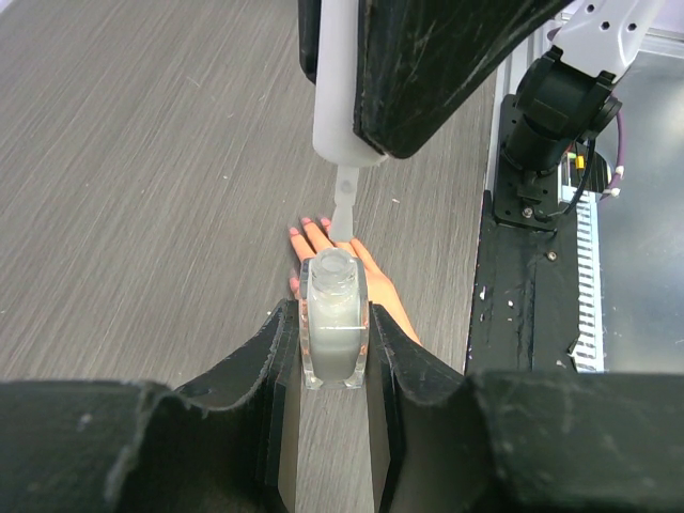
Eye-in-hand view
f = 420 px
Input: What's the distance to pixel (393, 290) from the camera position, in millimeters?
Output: approx. 394 mm
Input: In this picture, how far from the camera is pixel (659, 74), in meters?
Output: approx. 0.581 m
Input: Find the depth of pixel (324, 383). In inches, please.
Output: approx. 5.3 in
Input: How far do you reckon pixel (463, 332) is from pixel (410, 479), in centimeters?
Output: approx. 35.6 cm
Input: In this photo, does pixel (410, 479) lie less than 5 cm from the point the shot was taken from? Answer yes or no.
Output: no
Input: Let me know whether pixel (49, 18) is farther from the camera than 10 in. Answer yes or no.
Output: yes
